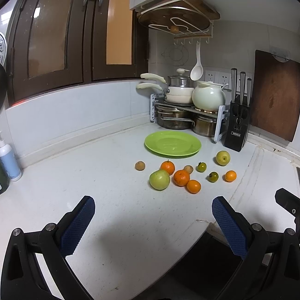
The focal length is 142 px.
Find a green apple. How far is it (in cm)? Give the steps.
Pixel: (159, 179)
Edges: (150, 185), (169, 175)
Size in the image = √((169 − 150)² + (185 − 175)²) = 21 px
Actual size ≈ 5.0 cm
Distance = focal length × actual size / size in the image = 142 × 5.0 / 21 = 33.8 cm
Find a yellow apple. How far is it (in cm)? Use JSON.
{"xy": [223, 157], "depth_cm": 42.0}
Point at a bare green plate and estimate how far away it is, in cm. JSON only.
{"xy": [173, 144], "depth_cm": 56.4}
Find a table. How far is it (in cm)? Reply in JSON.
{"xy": [114, 230], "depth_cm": 24.2}
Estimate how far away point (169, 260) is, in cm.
19.1
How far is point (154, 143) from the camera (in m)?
0.553
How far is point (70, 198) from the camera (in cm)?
30.3
